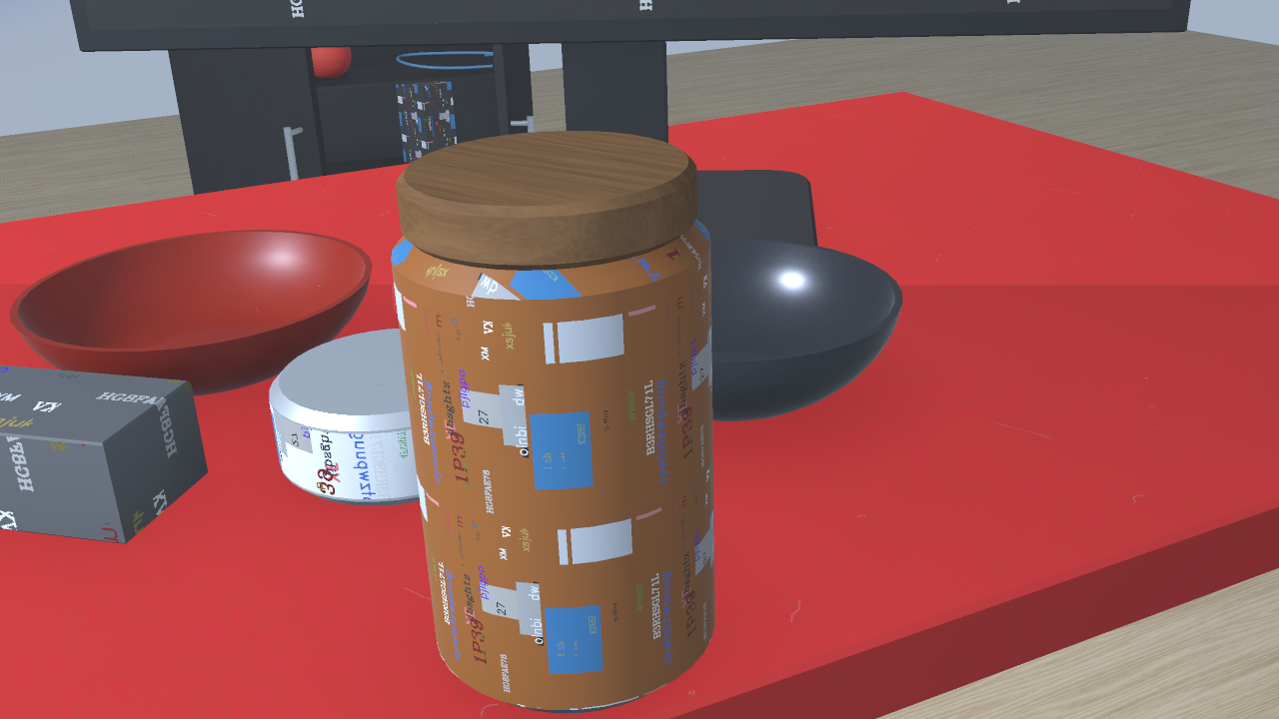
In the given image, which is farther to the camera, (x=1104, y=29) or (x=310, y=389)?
(x=1104, y=29)

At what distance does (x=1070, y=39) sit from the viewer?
17.810 feet

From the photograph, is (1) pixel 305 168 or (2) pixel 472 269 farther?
(1) pixel 305 168

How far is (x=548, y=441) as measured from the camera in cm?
29.3

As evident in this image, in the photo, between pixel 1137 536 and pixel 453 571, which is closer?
pixel 453 571

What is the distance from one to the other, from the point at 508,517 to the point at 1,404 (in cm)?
22.8

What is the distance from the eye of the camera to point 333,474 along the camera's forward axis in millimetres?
428

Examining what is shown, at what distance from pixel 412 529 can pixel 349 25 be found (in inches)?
14.14

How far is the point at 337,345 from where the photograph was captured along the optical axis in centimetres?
47.8

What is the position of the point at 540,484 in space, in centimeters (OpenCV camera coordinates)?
(-2.4, 3.0, 29.8)

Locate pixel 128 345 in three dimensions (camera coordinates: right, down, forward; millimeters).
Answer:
(-229, -6, 563)

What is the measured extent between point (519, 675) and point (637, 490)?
0.061 meters

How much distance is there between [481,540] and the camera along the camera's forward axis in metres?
0.310

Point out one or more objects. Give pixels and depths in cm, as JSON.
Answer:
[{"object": "jar", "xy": [561, 411], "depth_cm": 29.0}]

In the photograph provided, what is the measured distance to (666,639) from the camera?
12.88 inches

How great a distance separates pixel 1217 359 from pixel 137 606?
424mm

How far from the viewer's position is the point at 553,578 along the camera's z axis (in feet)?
1.012

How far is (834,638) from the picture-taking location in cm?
35.8
